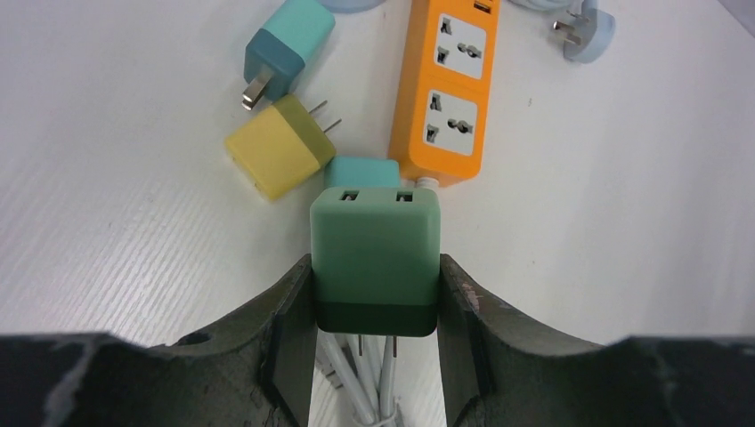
Input: Should the photographer's focus distance for the yellow plug near [281, 149] be set nearer or farther compared with that for the green plug near [376, 224]?
Output: Farther
Input: Turn the image upside down: which of the yellow plug near [281, 149] or the green plug near [376, 224] would now appear higher?
Output: The green plug
